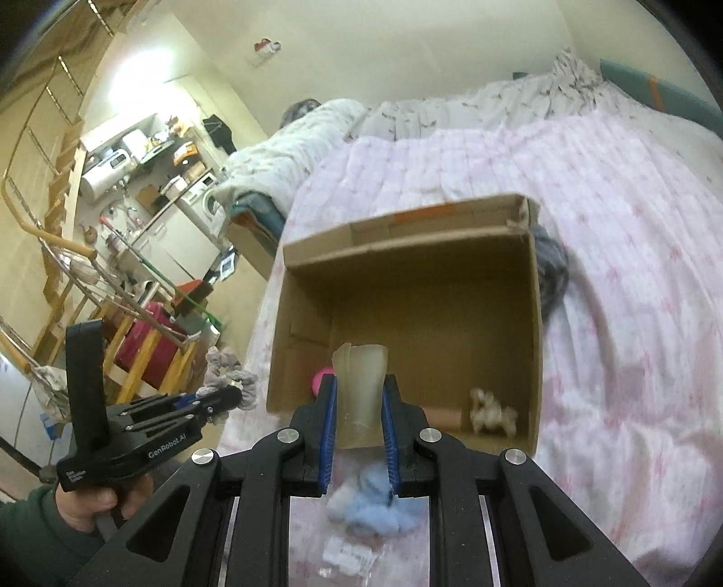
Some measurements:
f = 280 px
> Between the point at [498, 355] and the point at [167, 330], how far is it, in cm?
164.4 centimetres
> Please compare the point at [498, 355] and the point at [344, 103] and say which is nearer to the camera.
The point at [498, 355]
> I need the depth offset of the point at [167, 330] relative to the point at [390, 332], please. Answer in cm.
97.5 centimetres
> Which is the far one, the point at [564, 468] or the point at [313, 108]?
The point at [313, 108]
